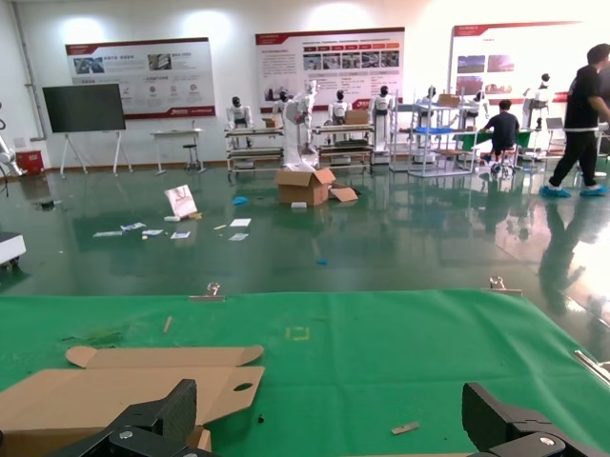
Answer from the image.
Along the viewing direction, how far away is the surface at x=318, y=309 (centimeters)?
Roughly 70.7cm from the viewpoint.

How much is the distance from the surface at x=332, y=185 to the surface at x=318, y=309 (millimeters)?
That's roughly 4399mm.

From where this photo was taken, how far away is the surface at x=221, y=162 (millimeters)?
Close to 7447mm.

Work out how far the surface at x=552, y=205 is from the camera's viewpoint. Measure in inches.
Maybe 184.4in.

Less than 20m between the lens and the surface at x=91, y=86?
Yes.

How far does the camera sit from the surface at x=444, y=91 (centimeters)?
About 709.3cm from the camera.

